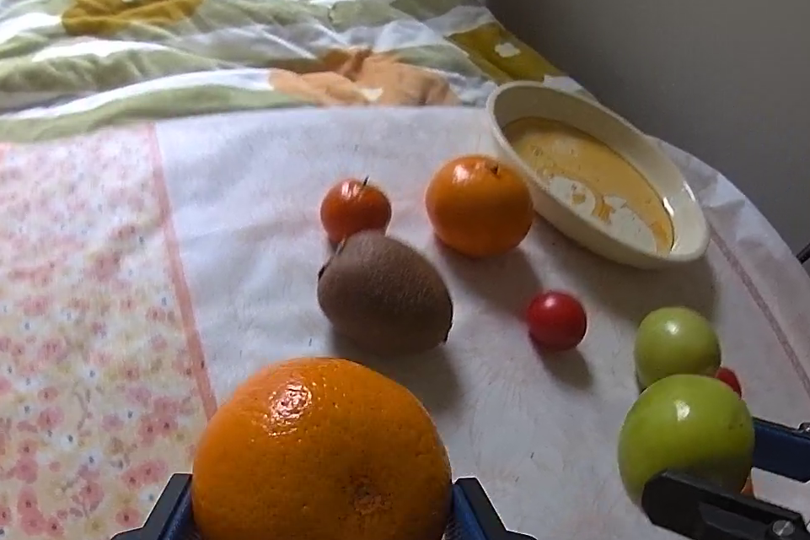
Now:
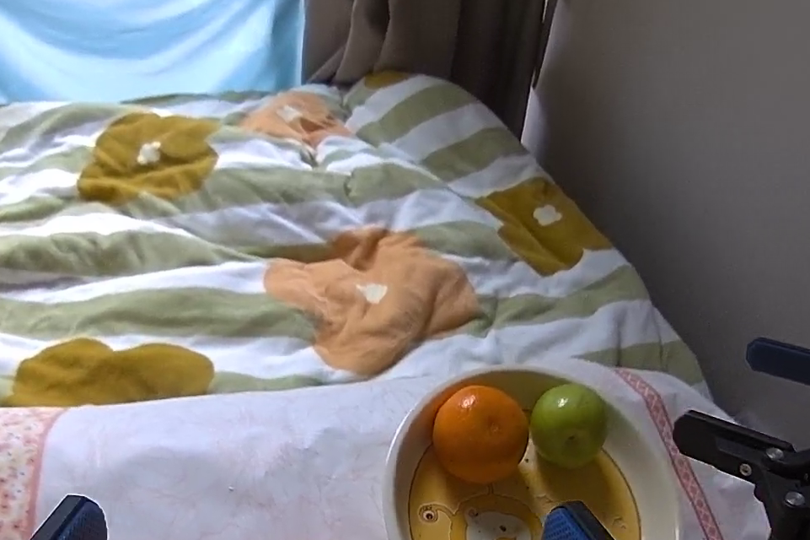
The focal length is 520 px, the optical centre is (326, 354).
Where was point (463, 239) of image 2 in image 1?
[441, 58]
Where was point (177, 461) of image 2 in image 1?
[299, 130]
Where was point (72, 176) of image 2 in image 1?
[55, 18]
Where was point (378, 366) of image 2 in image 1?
hidden
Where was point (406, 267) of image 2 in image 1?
[397, 73]
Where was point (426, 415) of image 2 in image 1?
[500, 102]
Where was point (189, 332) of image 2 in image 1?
hidden
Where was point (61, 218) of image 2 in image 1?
[51, 49]
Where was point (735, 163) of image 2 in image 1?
[673, 20]
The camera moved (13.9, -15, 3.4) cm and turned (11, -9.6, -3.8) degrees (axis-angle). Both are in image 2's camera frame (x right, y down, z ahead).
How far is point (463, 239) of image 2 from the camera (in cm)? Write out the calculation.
Match in image 1: (441, 58)
Lens distortion: too large to triangulate
Depth by eye ≈ 73.2 cm
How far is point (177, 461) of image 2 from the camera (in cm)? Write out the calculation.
Match in image 1: (299, 130)
Lens distortion: too large to triangulate
Depth by eye ≈ 30.9 cm
